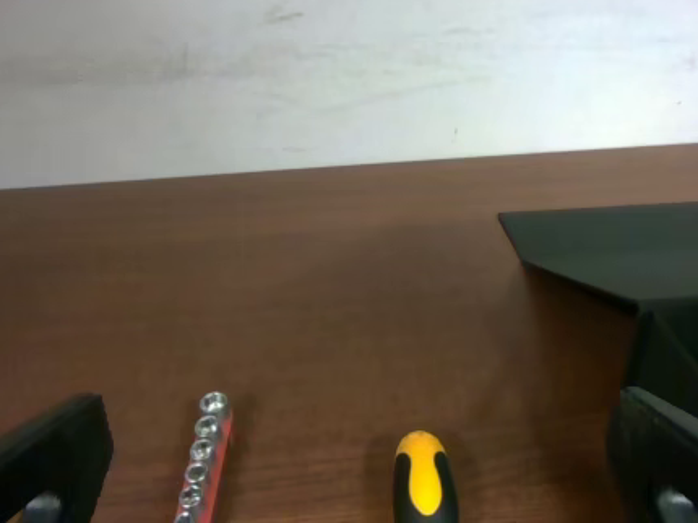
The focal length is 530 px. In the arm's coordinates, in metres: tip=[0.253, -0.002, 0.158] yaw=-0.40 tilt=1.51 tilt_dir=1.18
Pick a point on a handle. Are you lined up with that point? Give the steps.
Handle: pixel (422, 483)
Going straight down, the gripper lands: below the picture
Error right in the picture: about 0.022 m
Error up in the picture: about 0.081 m
Picture right, in the arm's axes = (cos(yaw), sin(yaw)) = (cos(-0.40), sin(-0.40)) = (0.921, -0.389)
Picture up, in the arm's axes = (-sin(yaw), cos(yaw)) = (0.389, 0.921)
Move = error right * picture right + error up * picture up = 0.022 * (0.921, -0.389) + 0.081 * (0.389, 0.921) = (0.052, 0.066) m
Target = tip + move = (0.253, -0.002) + (0.052, 0.066) = (0.305, 0.064) m
Distance to move = sqrt(0.052^2 + 0.066^2) = 0.084 m
Lined up (within 0.02 m)? 0.084 >= 0.02, so no
